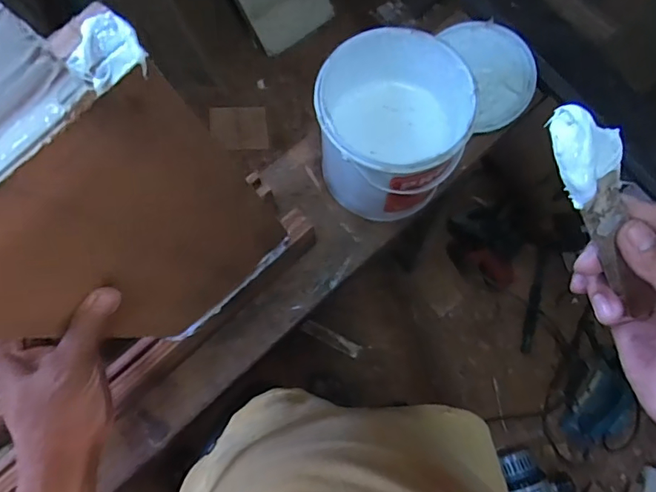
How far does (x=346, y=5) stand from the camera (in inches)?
60.81

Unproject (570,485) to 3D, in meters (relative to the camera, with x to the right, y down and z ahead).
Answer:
(0.574, 0.567, 1.177)

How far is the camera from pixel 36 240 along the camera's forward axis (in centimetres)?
24.8

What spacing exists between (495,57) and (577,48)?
152 millimetres

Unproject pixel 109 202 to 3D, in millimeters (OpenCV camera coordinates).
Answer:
(-119, -24, 267)

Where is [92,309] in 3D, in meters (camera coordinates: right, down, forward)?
(-0.154, 0.041, 0.325)

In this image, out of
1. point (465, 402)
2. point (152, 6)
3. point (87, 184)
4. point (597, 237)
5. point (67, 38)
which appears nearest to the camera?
point (67, 38)

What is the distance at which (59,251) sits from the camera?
0.271m

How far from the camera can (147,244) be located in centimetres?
32.8

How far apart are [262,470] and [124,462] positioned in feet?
1.316

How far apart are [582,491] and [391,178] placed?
1.137 metres

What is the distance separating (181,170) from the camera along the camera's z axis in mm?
286

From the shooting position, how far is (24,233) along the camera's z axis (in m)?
0.235

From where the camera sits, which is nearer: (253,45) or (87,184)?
(87,184)

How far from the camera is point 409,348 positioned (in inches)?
54.00

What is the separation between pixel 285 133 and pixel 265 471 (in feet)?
3.401

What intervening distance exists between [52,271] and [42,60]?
13.7 cm

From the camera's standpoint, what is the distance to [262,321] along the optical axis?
684 mm

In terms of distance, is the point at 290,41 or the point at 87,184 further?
the point at 290,41

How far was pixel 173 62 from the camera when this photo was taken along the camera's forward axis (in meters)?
1.346

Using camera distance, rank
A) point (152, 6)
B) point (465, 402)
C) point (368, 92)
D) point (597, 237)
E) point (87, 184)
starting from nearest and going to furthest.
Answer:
point (87, 184), point (597, 237), point (368, 92), point (152, 6), point (465, 402)

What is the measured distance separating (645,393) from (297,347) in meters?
1.107

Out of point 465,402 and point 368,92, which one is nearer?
point 368,92
